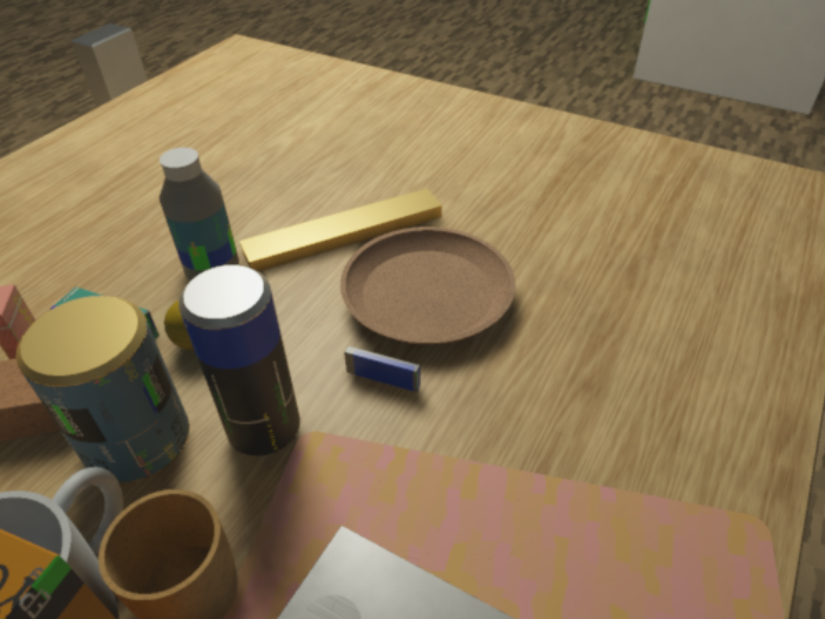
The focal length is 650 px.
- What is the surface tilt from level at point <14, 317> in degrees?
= 90
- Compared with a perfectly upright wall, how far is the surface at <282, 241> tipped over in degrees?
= 90
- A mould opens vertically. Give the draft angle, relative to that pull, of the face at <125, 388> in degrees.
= 0
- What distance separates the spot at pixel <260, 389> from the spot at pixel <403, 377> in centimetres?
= 12
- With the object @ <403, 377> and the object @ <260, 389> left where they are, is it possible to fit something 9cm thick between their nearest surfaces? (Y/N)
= N
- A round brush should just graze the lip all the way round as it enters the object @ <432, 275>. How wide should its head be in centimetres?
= 14
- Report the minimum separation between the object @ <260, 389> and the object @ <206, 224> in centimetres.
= 15
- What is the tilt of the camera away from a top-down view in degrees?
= 46
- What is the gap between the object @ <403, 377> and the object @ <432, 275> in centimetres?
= 2
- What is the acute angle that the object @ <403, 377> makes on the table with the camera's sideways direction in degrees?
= 21
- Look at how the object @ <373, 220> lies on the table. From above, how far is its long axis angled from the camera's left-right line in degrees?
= 26
